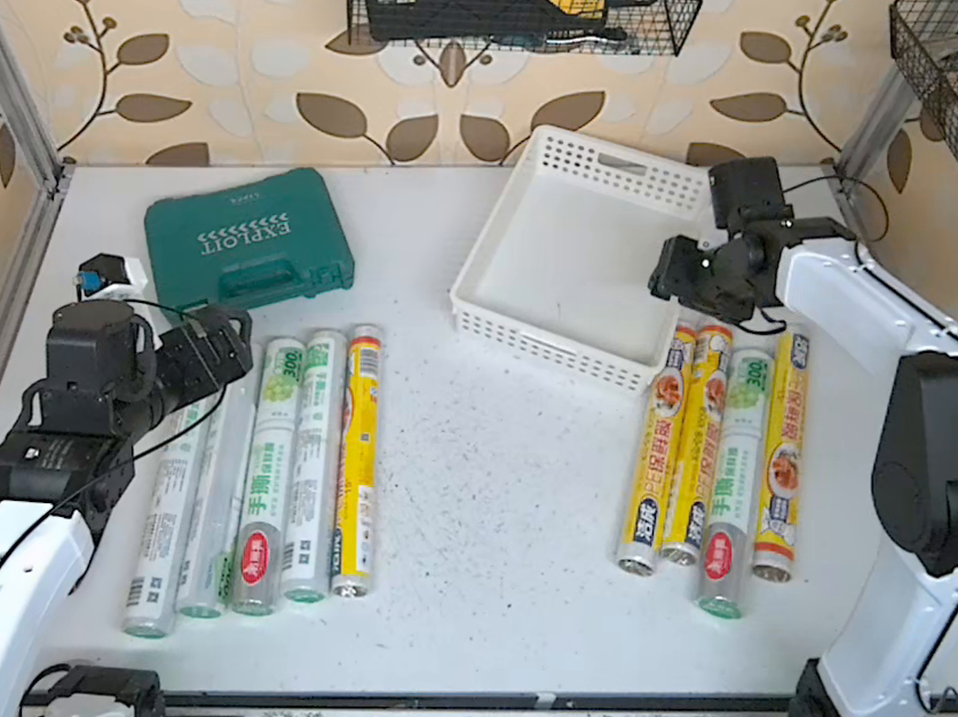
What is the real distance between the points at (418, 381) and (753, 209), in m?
0.43
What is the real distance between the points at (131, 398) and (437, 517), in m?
0.40
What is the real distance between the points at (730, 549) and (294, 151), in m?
0.77
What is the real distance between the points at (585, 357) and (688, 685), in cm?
34.1
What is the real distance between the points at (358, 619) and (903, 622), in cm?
48.3
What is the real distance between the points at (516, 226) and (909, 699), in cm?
68.2
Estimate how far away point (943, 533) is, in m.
0.51
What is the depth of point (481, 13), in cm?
86.5
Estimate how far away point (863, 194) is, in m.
1.26
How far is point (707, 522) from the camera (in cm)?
86.5
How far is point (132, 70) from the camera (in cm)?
113.2
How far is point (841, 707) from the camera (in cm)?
64.5
